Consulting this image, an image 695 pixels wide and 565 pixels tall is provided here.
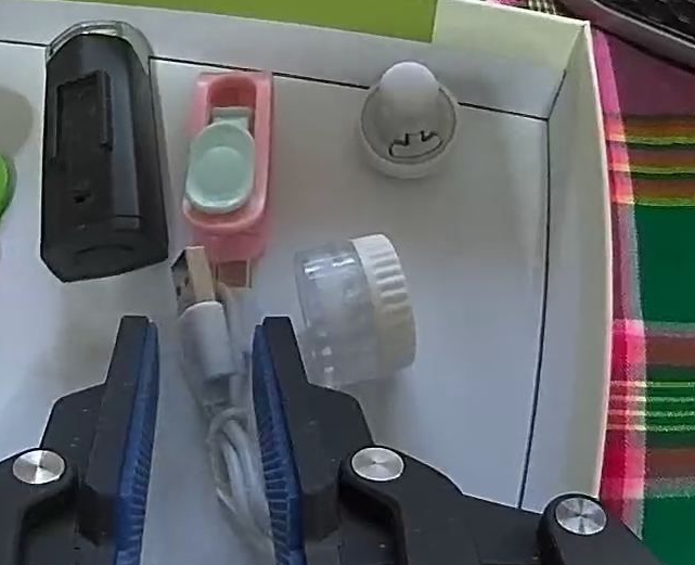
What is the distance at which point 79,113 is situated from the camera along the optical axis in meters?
0.141

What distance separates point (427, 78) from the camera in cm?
13.6

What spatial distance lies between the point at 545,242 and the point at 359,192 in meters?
0.047

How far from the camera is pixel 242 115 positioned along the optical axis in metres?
0.144

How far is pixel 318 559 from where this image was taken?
0.075 metres

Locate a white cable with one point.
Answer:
(220, 386)

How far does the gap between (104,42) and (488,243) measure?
10.6cm

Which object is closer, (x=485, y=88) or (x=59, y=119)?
(x=59, y=119)

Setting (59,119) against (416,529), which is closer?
(416,529)

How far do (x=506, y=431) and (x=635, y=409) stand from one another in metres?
0.033

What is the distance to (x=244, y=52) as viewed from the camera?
16.8cm

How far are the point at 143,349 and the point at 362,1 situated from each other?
0.313 feet

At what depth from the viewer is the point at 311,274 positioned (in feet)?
0.404

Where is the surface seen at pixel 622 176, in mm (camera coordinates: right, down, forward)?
(76, -25, 169)

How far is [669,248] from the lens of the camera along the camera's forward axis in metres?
0.159

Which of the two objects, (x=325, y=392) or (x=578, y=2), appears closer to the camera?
(x=325, y=392)

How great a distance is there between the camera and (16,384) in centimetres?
13.3

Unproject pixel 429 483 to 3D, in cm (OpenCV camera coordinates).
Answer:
(1.1, 2.6, 8.3)
